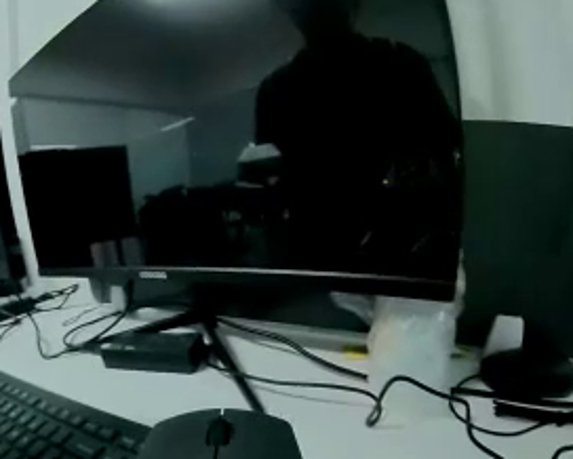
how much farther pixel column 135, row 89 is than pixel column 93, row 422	14 cm.
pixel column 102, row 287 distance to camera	54 cm.
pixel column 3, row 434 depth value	16 cm.
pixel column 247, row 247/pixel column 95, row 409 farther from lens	Pixel column 247, row 247.
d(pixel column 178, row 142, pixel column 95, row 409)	27 cm.
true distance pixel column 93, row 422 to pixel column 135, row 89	34 cm.
